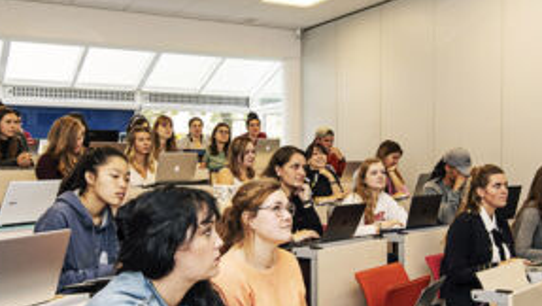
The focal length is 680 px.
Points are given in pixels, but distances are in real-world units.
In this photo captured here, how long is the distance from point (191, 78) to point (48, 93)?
226 centimetres

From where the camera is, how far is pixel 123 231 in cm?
172

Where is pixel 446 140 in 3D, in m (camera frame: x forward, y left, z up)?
(7.00, -1.82, 0.12)

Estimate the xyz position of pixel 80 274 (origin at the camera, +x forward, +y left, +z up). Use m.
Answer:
(2.93, 0.82, -0.53)

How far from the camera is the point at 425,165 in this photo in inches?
287

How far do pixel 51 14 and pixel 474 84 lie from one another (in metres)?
4.89

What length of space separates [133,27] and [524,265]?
256 inches

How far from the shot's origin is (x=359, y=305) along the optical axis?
3825mm

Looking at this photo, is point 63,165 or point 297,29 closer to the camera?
point 63,165

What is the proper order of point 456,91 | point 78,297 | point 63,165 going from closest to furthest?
point 78,297 < point 63,165 < point 456,91

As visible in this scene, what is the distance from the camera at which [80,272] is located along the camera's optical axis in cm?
294

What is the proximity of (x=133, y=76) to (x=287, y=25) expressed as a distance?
2836 millimetres

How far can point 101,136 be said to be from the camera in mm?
6903

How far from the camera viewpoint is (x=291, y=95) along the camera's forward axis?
969 centimetres

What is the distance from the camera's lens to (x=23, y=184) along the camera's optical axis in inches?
143

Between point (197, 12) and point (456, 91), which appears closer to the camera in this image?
point (456, 91)

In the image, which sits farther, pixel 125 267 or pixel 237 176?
pixel 237 176

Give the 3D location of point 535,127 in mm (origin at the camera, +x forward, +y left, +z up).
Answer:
(5964, -2338, 222)

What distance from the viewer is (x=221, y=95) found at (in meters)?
11.9

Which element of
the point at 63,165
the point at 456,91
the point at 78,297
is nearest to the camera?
the point at 78,297

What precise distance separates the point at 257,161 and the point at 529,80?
2548 mm

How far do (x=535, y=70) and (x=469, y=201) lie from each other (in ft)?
8.60

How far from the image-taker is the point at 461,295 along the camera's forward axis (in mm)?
3522
